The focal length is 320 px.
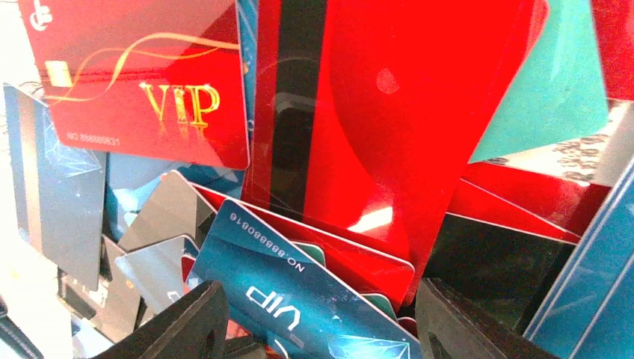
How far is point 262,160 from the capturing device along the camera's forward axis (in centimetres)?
9.4

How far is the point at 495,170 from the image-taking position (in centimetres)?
7.4

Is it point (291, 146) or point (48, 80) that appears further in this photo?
point (48, 80)

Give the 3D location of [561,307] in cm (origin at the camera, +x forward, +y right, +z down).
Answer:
(7.9, 6.0, 3.1)

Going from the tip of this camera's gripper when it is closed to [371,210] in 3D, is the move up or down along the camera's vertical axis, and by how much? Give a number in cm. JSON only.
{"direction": "up", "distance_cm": 2.6}

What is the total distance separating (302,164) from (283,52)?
29 mm

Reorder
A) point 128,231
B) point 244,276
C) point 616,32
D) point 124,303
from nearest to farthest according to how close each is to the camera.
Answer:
point 616,32 → point 244,276 → point 128,231 → point 124,303

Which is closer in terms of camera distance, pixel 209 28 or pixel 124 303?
pixel 209 28

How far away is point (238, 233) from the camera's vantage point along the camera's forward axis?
0.101 m

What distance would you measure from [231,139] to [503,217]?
7.5cm

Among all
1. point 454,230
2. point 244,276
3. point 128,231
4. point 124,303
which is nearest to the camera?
point 454,230

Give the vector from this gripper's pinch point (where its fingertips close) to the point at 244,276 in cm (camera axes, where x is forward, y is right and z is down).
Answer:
(1.2, -2.7, -0.2)

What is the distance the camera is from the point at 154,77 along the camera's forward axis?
9.5 centimetres

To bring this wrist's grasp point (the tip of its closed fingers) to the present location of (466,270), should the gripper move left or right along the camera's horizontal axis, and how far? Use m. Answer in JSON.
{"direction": "right", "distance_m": 0.037}

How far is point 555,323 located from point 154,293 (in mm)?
143

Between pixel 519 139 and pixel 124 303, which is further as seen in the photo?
pixel 124 303

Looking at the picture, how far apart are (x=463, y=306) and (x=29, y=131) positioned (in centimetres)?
17.3

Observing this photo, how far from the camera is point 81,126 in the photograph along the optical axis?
112mm

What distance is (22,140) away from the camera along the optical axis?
137mm

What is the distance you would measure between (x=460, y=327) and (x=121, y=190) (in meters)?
0.124

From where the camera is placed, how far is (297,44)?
0.078m

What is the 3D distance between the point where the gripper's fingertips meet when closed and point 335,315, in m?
0.011

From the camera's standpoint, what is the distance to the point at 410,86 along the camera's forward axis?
0.073m

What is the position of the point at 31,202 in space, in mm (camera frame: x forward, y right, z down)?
(153, -139, 10)

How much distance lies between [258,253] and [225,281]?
0.067 ft

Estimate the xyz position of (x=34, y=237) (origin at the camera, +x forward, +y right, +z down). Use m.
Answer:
(0.166, -0.148, 0.029)

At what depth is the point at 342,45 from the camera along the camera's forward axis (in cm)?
7.4
